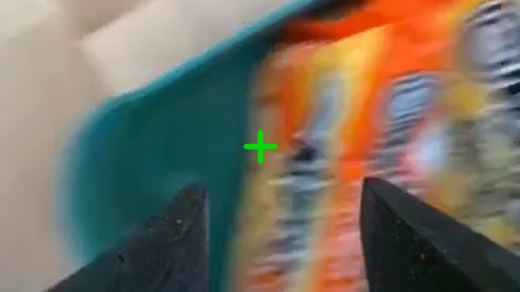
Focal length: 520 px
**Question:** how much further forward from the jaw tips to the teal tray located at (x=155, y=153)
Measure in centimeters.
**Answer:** 11.1 cm

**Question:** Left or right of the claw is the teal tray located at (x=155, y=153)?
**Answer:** Left

